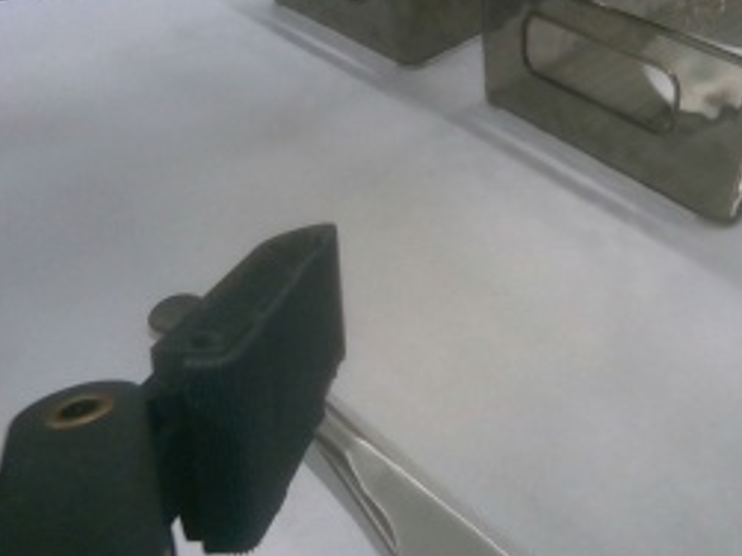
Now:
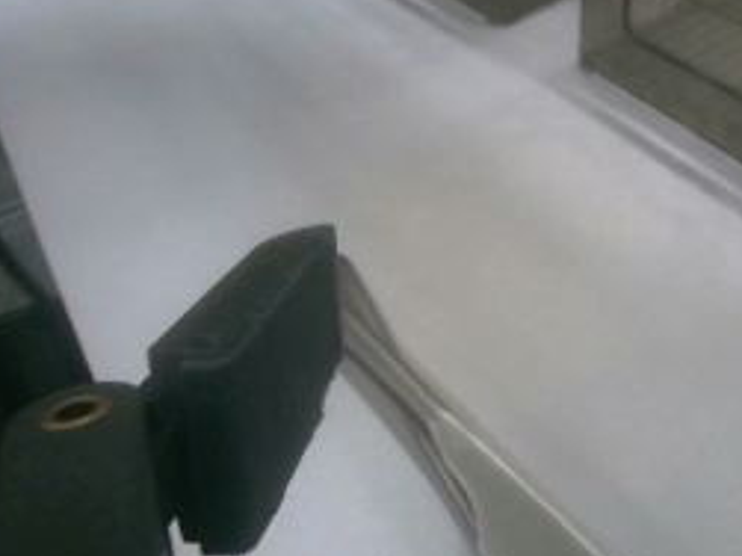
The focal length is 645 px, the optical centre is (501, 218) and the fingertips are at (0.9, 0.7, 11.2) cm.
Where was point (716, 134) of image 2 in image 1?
[617, 159]
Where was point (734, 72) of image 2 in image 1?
[631, 101]
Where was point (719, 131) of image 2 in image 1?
[620, 156]
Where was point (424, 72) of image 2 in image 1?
[336, 114]
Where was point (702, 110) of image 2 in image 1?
[602, 138]
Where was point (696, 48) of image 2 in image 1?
[595, 81]
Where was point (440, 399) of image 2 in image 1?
[356, 427]
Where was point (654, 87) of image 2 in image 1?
[557, 118]
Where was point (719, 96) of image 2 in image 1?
[618, 123]
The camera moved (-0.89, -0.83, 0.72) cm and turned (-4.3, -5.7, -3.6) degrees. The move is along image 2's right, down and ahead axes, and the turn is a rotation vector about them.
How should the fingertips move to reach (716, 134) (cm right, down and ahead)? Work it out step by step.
In image 1: (617, 159)
Lens distortion: small
Without the rotation = (617, 159) rotated by (4.3, 5.7, 3.6) degrees = (691, 117)
Disparity in x = 691 − 716 = -25 px
Pixels from centre = 691 − 501 = 190 px
Depth = (focal length × move right − pixels from centre × move ahead) ÷ disparity = (645 × (-0.89) − 190 × 0.72) ÷ (-25) = (-574.05 − 136.8) ÷ (-25) = -710.85 ÷ (-25) = 28.4 cm
Right of the camera = (x − centre x) × depth ÷ focal length = (716 − 501) × 28.4 ÷ 645 = 9.5 cm
Down from the camera = (y − centre y) × depth ÷ focal length = (134 − 218) × 28.4 ÷ 645 = -3.7 cm
Offset = (right, down, depth) − fingertips = (9.5, -3.7, 28.4) − (0.9, 0.7, 11.2) = (8.6, -4.4, 17.2) cm
Between the fingers? no
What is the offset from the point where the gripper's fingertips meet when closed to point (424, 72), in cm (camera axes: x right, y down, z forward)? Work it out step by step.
In image 1: (336, 114)
Lens distortion: small
Without the rotation = (336, 114) rotated by (4.3, 5.7, 3.6) degrees = (409, 58)
Disparity in x = 409 − 424 = -15 px
Pixels from centre = 409 − 501 = -92 px
Depth = (focal length × move right − pixels from centre × move ahead) ÷ disparity = (645 × (-0.89) − (-92) × 0.72) ÷ (-15) = (-574.05 − (-66.24)) ÷ (-15) = -507.81 ÷ (-15) = 33.9 cm
Right of the camera = (x − centre x) × depth ÷ focal length = (424 − 501) × 33.9 ÷ 645 = -4.0 cm
Down from the camera = (y − centre y) × depth ÷ focal length = (72 − 218) × 33.9 ÷ 645 = -7.7 cm
Offset = (right, down, depth) − fingertips = (-4.0, -7.7, 33.9) − (0.9, 0.7, 11.2) = (-4.9, -8.4, 22.7) cm
Between the fingers? no
